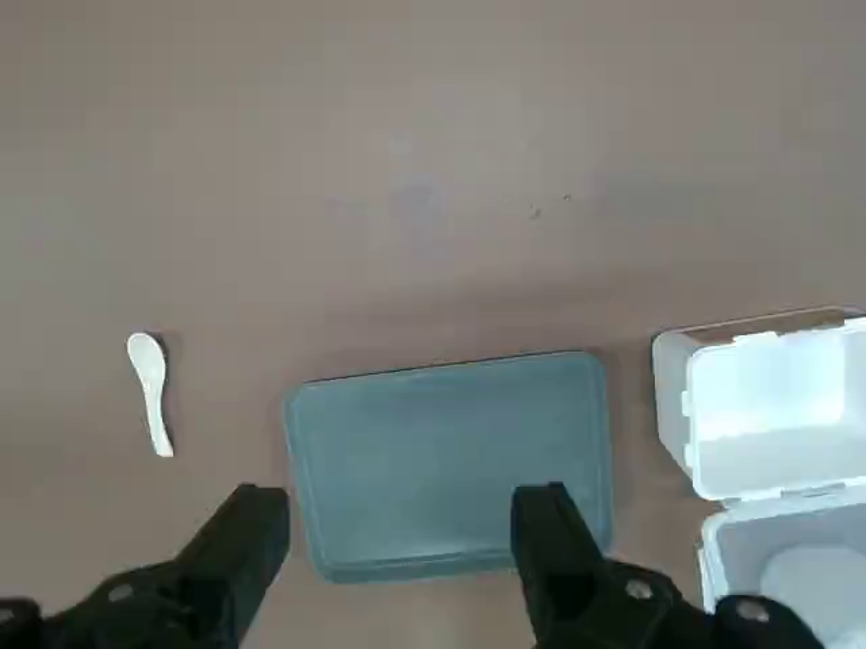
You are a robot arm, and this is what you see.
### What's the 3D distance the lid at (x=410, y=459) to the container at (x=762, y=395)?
389 mm.

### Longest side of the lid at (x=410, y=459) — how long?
355 mm.

